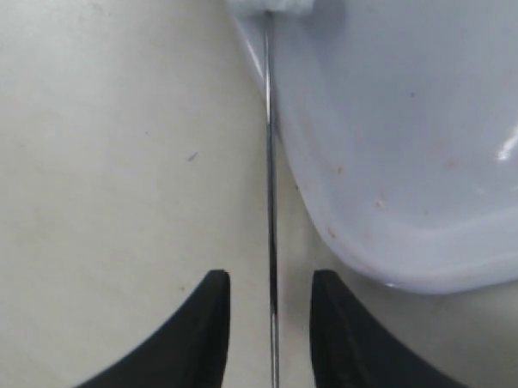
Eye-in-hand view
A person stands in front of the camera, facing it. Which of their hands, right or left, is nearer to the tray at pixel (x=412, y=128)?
left
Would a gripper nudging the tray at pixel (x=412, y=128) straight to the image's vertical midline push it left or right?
left
